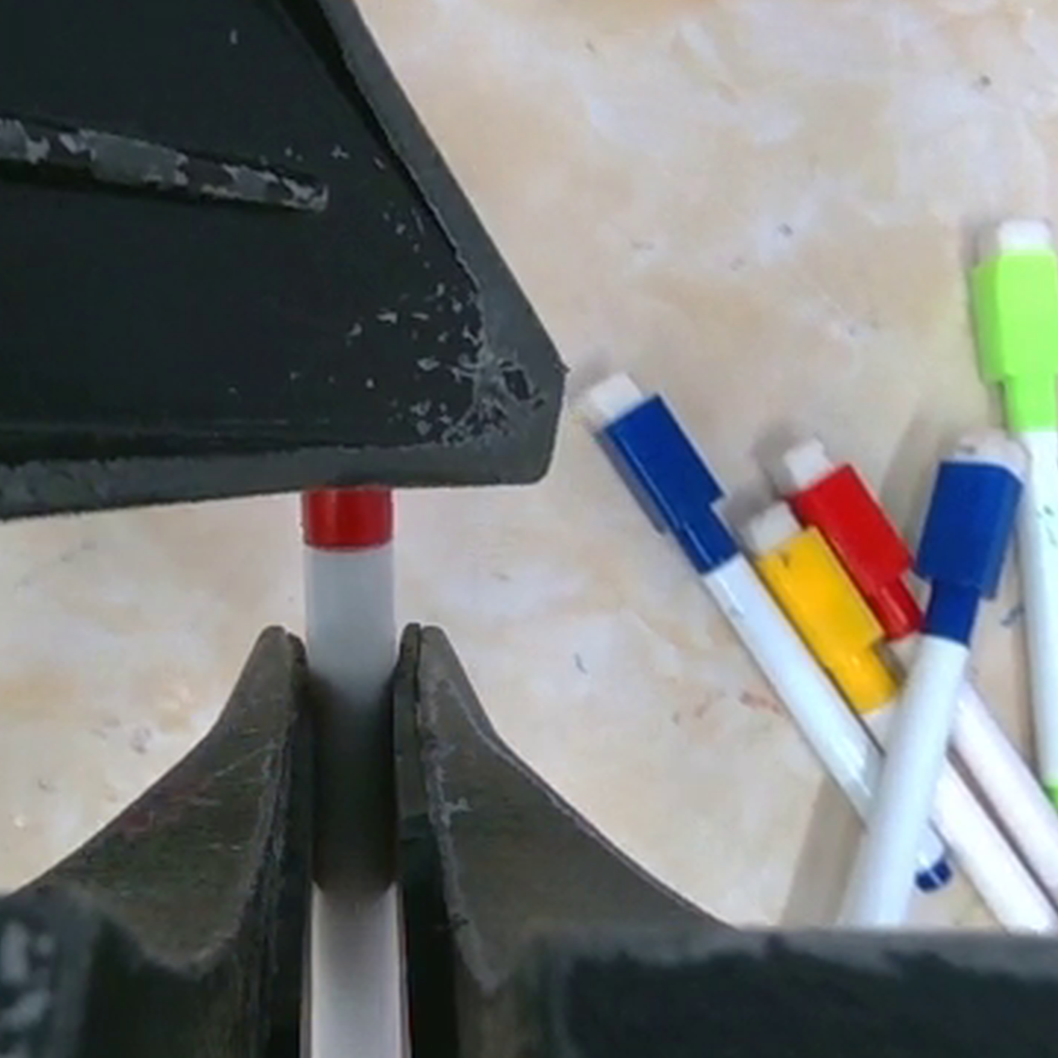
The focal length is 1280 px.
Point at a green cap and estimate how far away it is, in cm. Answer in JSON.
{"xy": [1021, 315], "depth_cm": 24.4}
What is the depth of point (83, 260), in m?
0.087
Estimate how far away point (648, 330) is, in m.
0.252
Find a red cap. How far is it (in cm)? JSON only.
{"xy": [839, 509], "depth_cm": 23.5}
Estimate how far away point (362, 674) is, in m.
0.124
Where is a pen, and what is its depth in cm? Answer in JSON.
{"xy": [656, 462], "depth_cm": 23.5}
